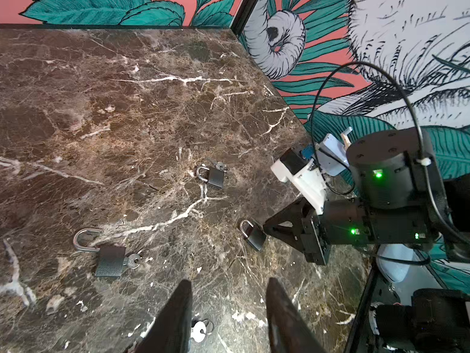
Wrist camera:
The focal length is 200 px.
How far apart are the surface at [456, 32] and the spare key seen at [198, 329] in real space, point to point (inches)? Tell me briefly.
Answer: Estimated: 26.1 inches.
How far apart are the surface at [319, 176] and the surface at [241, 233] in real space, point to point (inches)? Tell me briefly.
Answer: Estimated: 6.1 inches.
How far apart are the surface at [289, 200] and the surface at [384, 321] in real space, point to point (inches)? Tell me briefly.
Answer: Estimated: 10.0 inches.
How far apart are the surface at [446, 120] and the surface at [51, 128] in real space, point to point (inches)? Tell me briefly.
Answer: Estimated: 29.3 inches.
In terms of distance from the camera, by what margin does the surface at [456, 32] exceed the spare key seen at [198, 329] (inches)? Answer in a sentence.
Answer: The gap is 5.8 inches.
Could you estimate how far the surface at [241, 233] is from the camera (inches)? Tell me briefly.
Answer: 13.9 inches from the camera.
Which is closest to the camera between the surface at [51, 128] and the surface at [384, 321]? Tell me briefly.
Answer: The surface at [51, 128], it seems.
